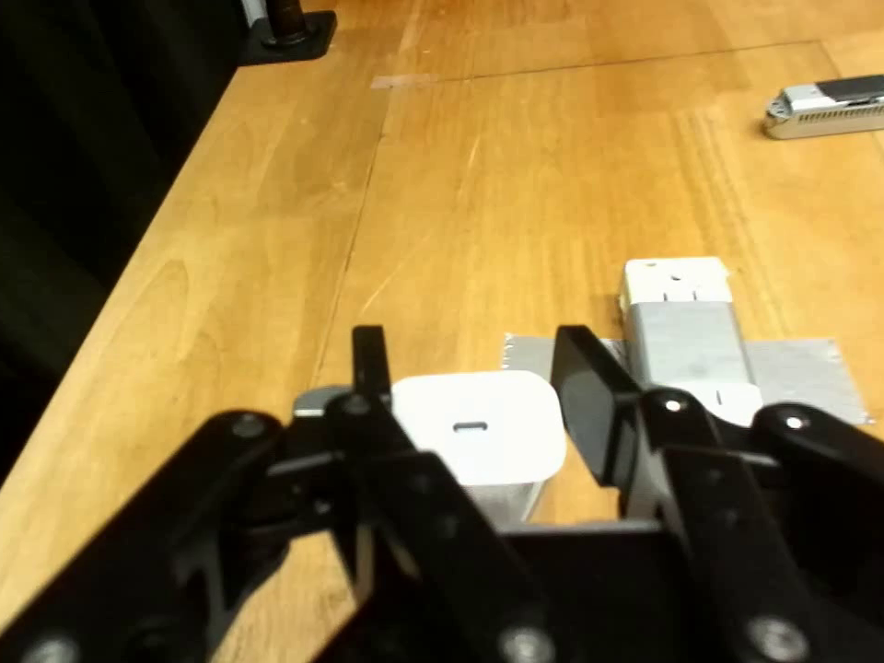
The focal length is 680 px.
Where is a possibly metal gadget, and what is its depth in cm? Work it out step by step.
Location: (849, 108)
Edges: (848, 77), (854, 132)
Apparent size = sqrt((854 - 848)^2 + (132 - 77)^2) = 55 px
True size ≈ 3.3 cm
Depth = focal length * true size / apparent size = 680 * 3.3 / 55 = 40.8 cm
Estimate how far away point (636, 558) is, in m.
0.089
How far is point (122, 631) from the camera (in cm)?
7.7
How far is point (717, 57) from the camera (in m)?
0.504
